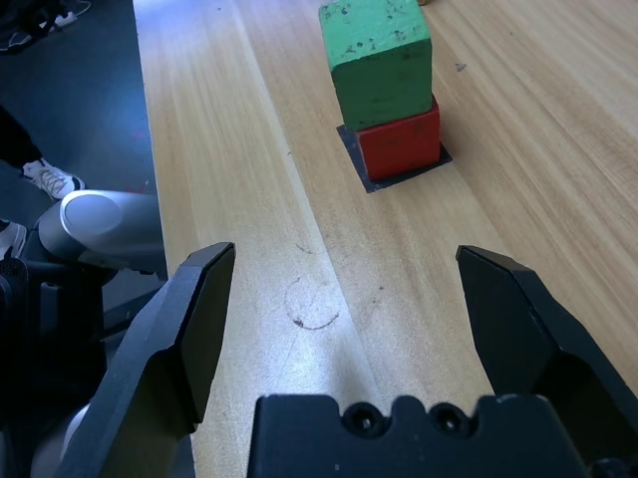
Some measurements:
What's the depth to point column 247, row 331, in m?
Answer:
0.192 m
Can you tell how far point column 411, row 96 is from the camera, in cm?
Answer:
16.5 cm
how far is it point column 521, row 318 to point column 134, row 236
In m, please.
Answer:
0.428 m
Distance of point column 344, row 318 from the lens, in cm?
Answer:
18.2 cm
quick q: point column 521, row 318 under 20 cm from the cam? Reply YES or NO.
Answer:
YES
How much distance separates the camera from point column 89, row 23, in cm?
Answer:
203.7 cm
